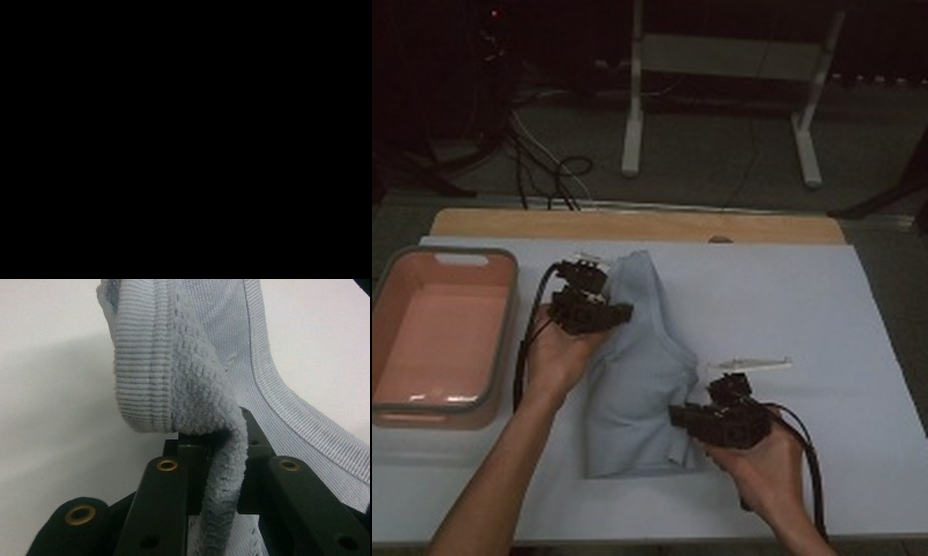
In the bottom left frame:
In this image, the depth of the cloth seen at <187, 394> is roughly 78 mm.
The depth at the spot at <272, 427> is 176 mm.
In camera coordinates, the spot at <204, 421> has a depth of 81 mm.
By my estimate, the spot at <213, 483> is 83 mm from the camera.
